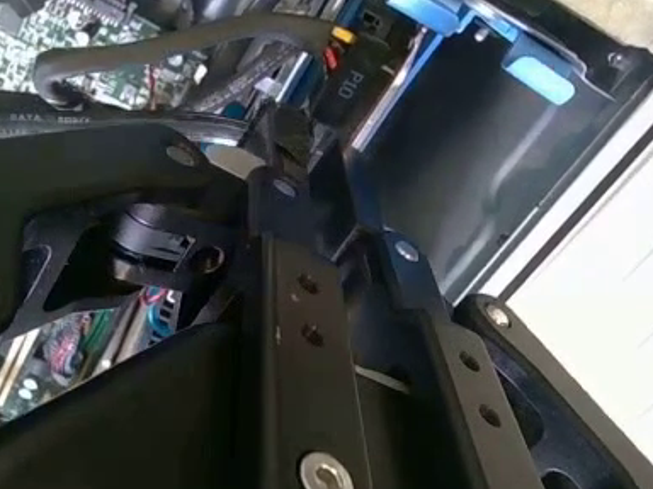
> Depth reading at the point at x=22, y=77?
0.296 m
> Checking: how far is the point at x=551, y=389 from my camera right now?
0.106 m
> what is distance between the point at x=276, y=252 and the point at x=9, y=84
0.258 m
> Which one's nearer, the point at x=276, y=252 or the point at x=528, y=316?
the point at x=276, y=252
